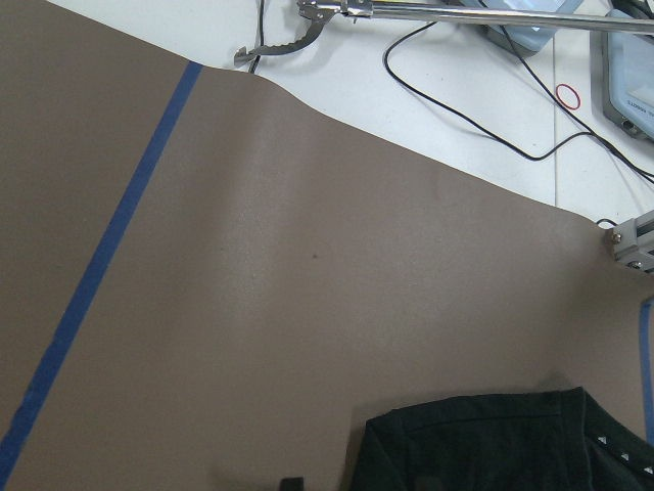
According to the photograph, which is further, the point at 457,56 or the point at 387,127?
the point at 457,56

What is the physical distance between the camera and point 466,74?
597mm

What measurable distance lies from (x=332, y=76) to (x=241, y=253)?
302 mm

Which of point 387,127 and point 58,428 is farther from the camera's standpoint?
point 387,127

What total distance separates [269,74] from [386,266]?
0.904ft

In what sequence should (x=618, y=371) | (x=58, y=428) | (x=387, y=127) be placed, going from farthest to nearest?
(x=387, y=127)
(x=618, y=371)
(x=58, y=428)

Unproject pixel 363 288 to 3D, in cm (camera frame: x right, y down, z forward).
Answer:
(2.4, 2.7, 31.7)

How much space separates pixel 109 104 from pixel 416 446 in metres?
0.289

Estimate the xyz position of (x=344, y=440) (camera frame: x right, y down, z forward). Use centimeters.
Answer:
(1.0, 11.2, 27.7)

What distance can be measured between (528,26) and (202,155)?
491 millimetres

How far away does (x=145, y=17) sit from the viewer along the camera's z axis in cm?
47.4

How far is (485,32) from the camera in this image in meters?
0.632

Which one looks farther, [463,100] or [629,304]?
[463,100]

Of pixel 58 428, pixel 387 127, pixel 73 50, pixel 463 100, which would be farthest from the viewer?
pixel 463 100

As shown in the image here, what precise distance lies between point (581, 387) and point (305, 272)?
20.7cm

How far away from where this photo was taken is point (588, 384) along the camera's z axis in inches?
13.63

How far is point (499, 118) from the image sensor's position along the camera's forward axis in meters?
0.584

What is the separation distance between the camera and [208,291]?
283 millimetres

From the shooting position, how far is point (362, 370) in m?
0.296

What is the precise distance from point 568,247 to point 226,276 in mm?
279

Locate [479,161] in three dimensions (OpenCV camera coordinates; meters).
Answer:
(0.175, -0.100, 0.546)

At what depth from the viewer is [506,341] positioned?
0.338 m

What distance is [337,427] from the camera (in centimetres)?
27.8
